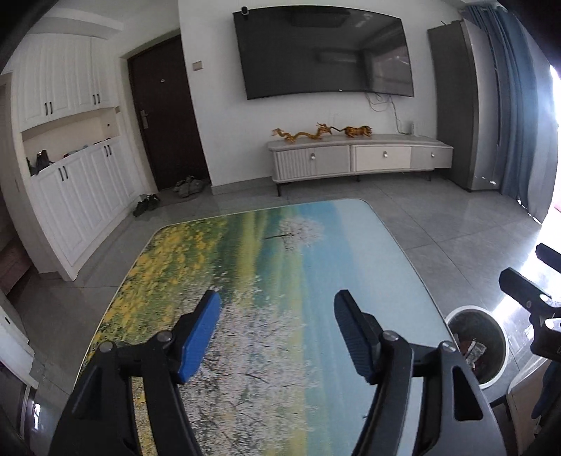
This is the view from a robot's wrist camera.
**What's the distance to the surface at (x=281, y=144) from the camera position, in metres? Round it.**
Somewhere near 1.5 m.

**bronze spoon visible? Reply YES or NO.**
NO

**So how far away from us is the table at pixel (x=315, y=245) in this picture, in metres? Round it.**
Estimated at 0.4 m.

